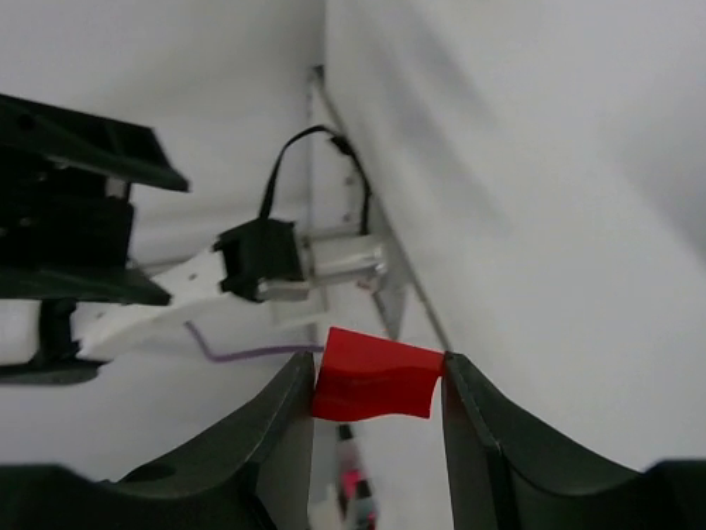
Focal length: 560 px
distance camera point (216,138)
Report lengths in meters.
0.894
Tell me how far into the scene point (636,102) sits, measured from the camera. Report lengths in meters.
0.229
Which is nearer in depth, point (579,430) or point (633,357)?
point (633,357)
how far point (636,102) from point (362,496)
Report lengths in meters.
0.860
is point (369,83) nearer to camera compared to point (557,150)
no
